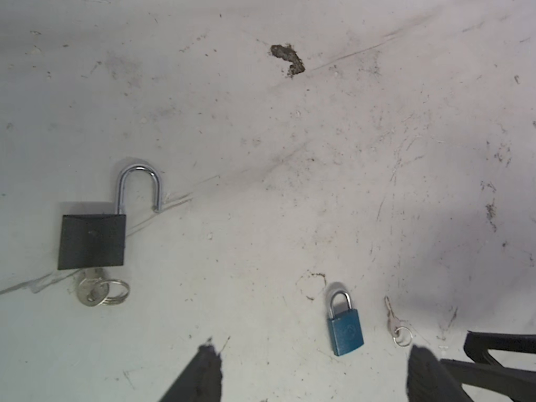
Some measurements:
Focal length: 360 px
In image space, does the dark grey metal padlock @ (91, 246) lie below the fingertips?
no
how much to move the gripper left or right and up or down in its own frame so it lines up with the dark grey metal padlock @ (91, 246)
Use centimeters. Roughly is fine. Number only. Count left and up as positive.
(13, -4)
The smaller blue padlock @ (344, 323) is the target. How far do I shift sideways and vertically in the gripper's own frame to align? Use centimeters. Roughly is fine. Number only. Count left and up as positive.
(-2, -13)
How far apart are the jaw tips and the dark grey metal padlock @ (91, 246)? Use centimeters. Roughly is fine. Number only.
17
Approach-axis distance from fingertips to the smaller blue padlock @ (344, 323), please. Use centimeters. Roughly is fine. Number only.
13
